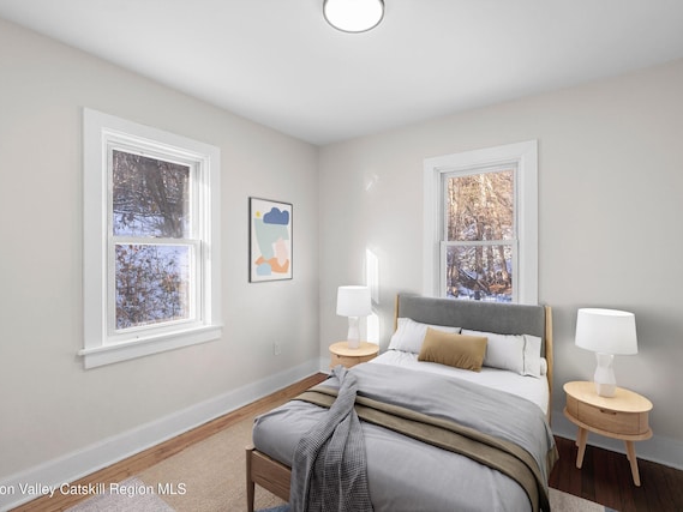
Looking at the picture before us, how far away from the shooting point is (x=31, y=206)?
2123 mm

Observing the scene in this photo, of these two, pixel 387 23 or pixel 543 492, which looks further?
pixel 387 23

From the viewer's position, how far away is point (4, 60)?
2.03 m

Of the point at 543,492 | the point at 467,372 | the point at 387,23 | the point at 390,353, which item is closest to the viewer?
the point at 543,492

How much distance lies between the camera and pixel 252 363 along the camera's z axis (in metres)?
3.44

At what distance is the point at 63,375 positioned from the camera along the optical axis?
7.37ft

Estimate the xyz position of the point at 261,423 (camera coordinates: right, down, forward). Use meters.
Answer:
(-0.43, 0.91, 1.96)

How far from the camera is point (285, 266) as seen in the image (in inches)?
148

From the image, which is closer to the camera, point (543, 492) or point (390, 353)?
point (543, 492)

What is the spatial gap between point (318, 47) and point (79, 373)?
2544 mm

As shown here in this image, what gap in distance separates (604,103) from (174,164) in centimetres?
329

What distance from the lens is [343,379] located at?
2.30m

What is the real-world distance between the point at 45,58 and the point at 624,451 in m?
4.52

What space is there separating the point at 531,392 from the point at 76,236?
3.02 m

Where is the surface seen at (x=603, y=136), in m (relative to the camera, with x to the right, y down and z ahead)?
(1.91, -0.87, 2.59)

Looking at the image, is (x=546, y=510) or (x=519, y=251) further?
(x=519, y=251)

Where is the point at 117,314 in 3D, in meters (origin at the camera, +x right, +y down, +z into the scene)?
(-1.56, 0.41, 2.55)

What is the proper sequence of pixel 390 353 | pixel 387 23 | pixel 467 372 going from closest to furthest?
1. pixel 387 23
2. pixel 467 372
3. pixel 390 353

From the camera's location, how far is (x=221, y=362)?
3.16 m

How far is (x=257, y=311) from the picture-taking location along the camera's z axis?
350cm

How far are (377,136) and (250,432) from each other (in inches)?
118

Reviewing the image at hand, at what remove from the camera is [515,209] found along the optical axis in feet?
9.98

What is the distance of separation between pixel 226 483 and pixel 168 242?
1.75m
